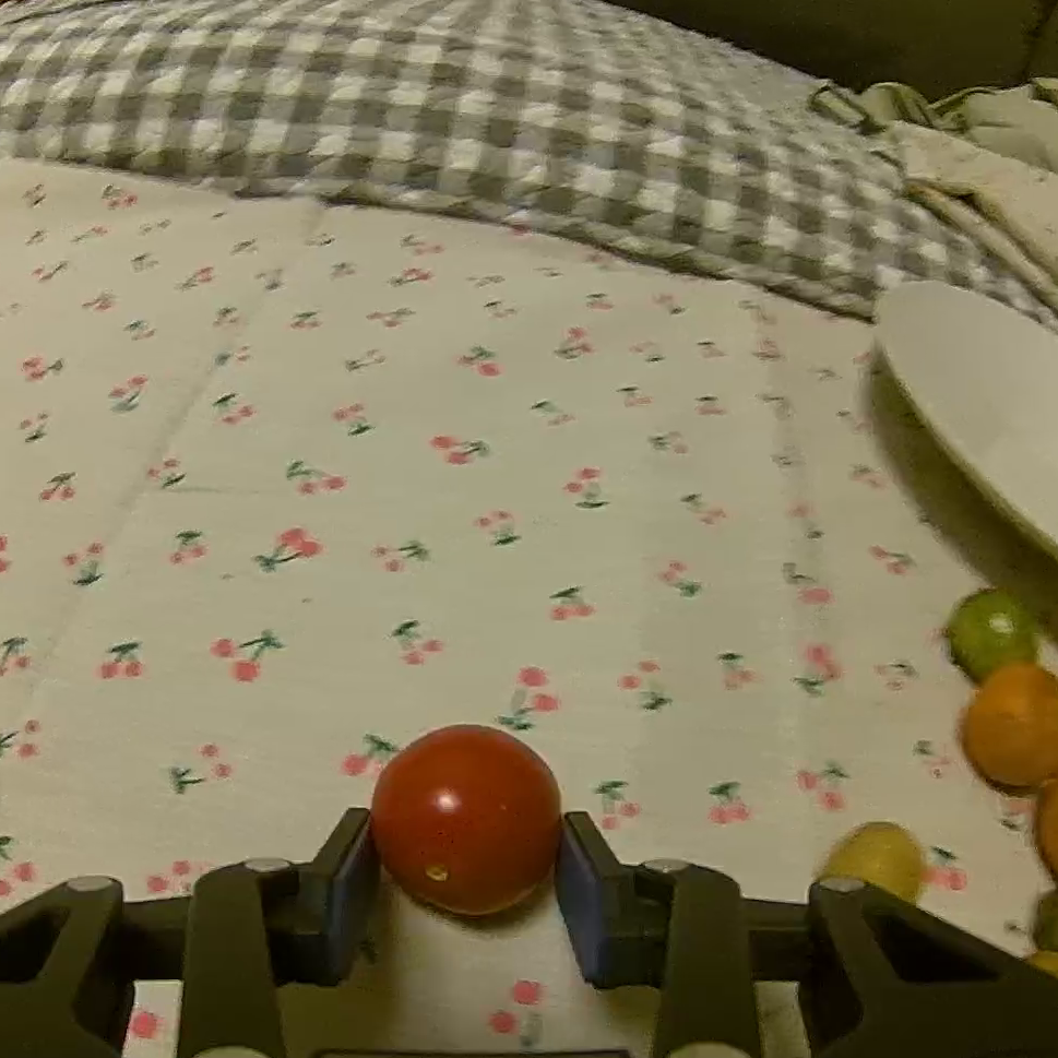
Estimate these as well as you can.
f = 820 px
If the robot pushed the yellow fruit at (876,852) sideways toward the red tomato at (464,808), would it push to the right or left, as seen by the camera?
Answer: left
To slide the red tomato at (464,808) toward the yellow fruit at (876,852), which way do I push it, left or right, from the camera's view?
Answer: right
